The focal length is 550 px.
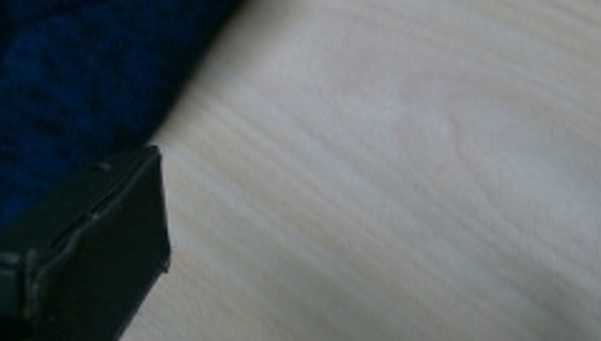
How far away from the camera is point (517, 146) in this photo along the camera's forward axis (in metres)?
0.131

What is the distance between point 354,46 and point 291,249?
0.059 meters

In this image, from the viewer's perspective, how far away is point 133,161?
9.0cm

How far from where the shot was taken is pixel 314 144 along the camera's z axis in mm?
140

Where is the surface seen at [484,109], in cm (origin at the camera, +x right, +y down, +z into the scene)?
(4.8, -1.6, 13.6)

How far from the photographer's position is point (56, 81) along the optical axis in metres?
0.147

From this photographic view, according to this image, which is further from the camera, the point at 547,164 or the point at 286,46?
the point at 286,46

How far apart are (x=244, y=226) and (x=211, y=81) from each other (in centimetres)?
4.3

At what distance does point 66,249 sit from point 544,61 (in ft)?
0.402

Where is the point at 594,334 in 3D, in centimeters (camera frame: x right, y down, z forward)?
(6.3, 3.5, 11.2)

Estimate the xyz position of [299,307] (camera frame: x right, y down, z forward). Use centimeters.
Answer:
(0.0, 3.0, 12.5)

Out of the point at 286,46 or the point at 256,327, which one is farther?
the point at 286,46

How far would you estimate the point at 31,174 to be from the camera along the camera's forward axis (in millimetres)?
134

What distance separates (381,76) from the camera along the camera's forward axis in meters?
0.144

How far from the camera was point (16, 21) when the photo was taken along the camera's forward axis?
0.522 feet

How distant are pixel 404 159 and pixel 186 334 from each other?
65 millimetres

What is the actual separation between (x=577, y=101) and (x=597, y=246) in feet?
0.125

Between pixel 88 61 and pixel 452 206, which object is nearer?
pixel 452 206

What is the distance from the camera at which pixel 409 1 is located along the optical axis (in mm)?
152

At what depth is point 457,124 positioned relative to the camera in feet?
0.445

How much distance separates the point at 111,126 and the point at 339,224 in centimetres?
6.3
